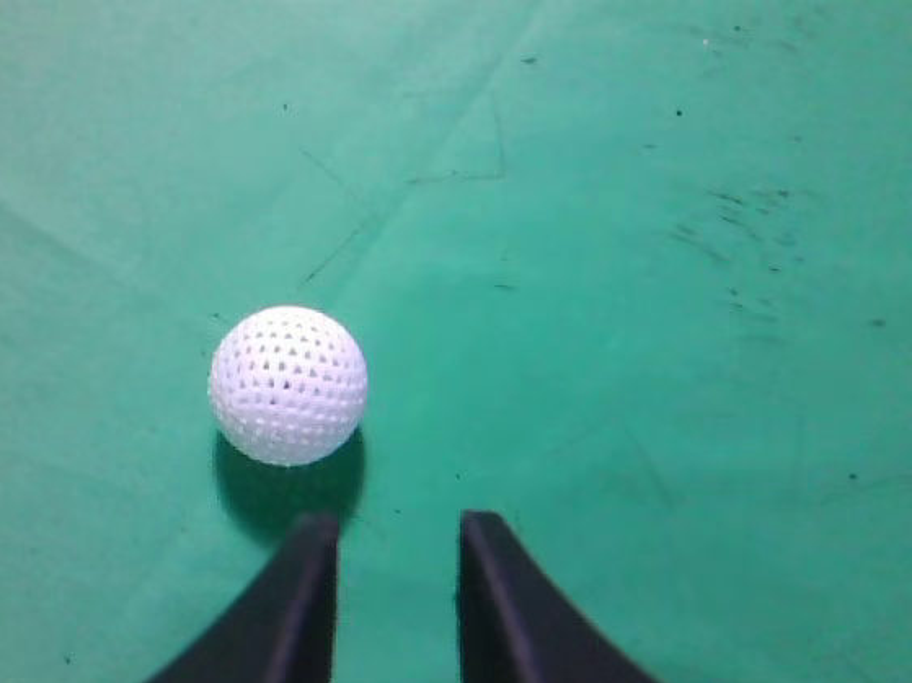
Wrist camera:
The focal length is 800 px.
What side-to-side motion aligns the claw with the ball? Answer in a sentence. -> The lateral offset of the ball from the gripper fingertips is 26 millimetres left.
How far forward along the gripper's axis does the ball sit relative to the gripper's fingertips? Answer in a sentence. -> Moving straight along its axis, the tool tip reaches the level of the ball after 70 millimetres.
